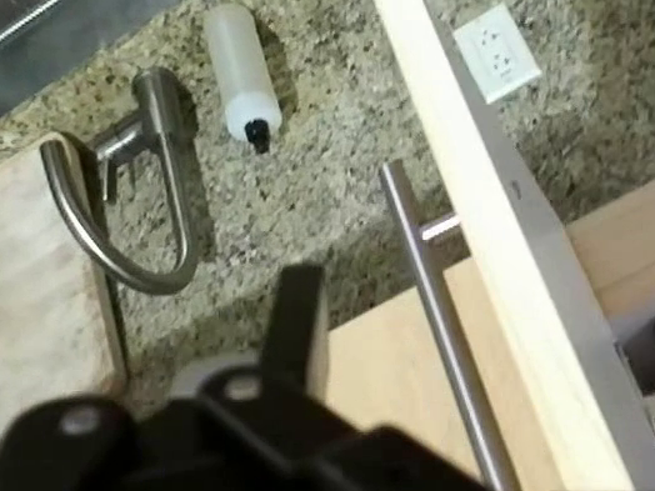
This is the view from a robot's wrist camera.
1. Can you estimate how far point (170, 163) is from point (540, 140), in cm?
Approximately 46.5 centimeters.
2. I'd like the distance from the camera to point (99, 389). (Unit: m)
Approximately 1.088 meters.
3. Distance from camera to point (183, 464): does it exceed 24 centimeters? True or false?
False.
